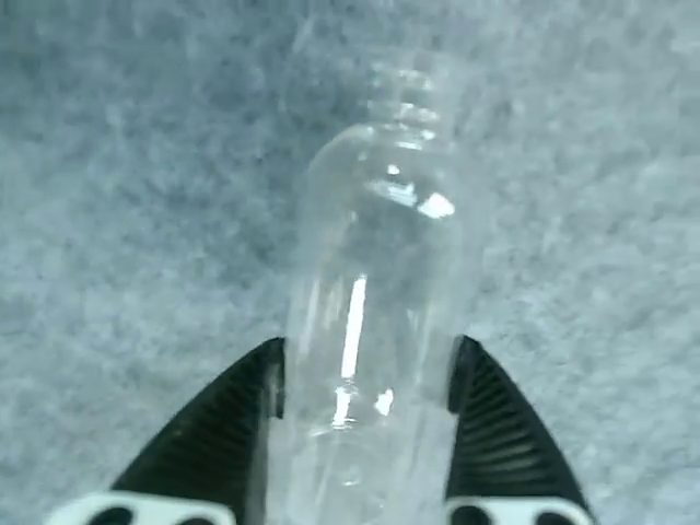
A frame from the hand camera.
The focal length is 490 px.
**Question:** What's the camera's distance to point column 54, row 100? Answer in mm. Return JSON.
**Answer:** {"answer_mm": 117}

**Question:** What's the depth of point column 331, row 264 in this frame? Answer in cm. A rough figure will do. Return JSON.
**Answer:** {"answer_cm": 13}

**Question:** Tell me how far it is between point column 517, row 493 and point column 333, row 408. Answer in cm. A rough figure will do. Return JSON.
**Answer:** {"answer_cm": 7}

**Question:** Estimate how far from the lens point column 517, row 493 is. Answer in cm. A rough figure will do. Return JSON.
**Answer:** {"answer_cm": 8}

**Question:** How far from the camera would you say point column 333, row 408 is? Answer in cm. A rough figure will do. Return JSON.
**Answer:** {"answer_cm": 14}

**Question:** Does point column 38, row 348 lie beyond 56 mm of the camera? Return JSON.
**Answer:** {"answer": true}

